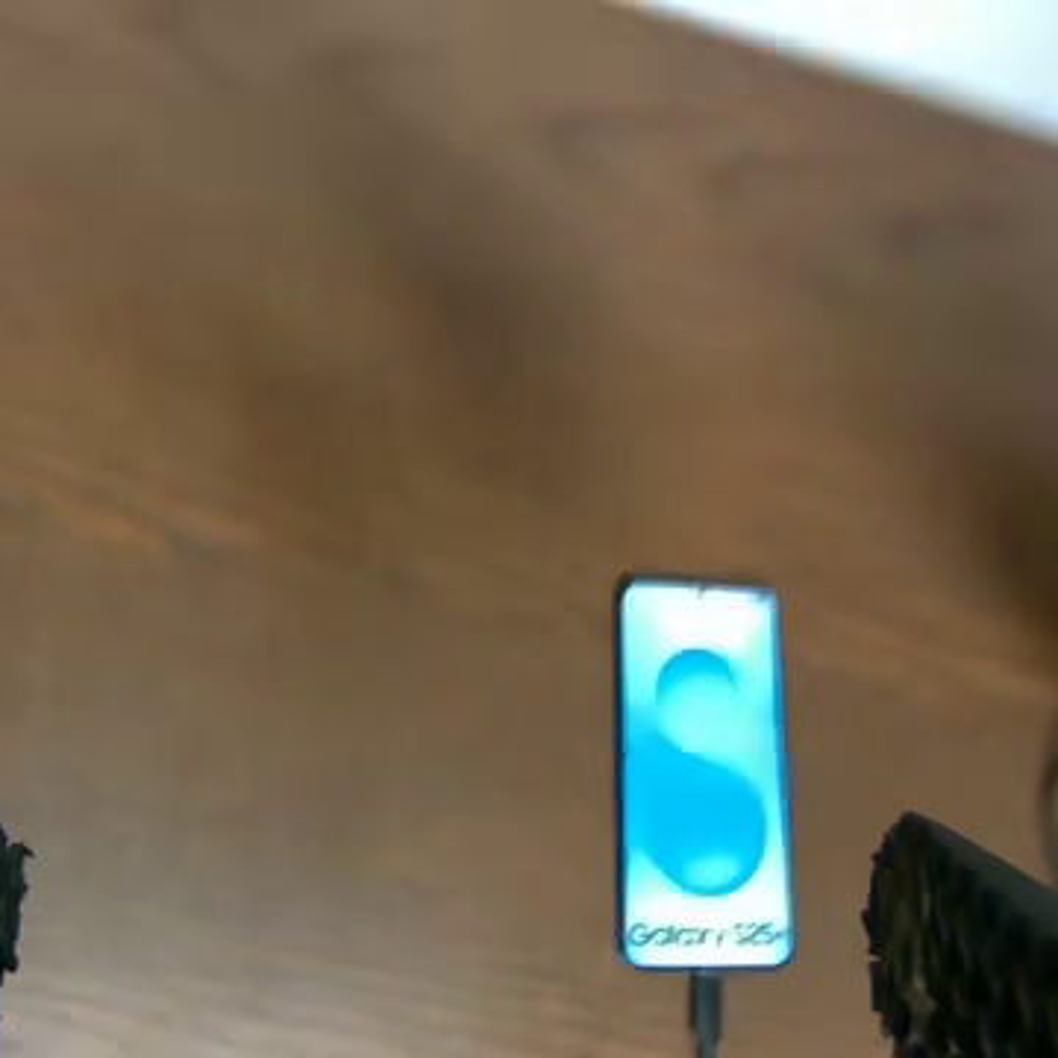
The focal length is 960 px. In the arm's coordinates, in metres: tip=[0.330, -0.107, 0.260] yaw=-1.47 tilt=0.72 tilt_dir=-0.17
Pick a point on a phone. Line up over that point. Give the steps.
Phone: pixel (703, 824)
Where the gripper would land: (275, 784)
Offset right in the picture ≈ 0.175 m
Offset up in the picture ≈ -0.015 m
Picture right, in the arm's axes = (cos(yaw), sin(yaw)) = (cos(-1.47), sin(-1.47)) = (0.101, -0.995)
Picture up, in the arm's axes = (-sin(yaw), cos(yaw)) = (0.995, 0.101)
Move = offset right × picture right + offset up × picture up = 0.175 × (0.101, -0.995) + (-0.015) × (0.995, 0.101) = (0.003, -0.176) m
New position = tip + move = (0.330, -0.107) + (0.003, -0.176) = (0.333, -0.283) m
Distance to move = √(0.003² + (-0.176)²) = 0.176 m
Lined up to begin with (within 0.02 m)? 0.176 ≥ 0.02, so no
